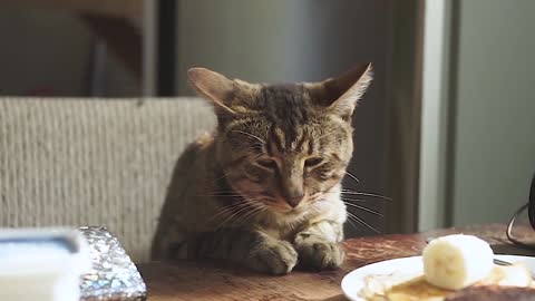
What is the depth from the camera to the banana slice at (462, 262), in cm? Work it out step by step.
Edges: (422, 261), (493, 261)
Physical span across the view ≈ 4.5 cm
Apparent span = 493 - 422 = 71 px
Focal length ≈ 1320 px
Distance from the camera = focal length × physical span / apparent span = 1320 × 4.5 / 71 = 83.7 cm
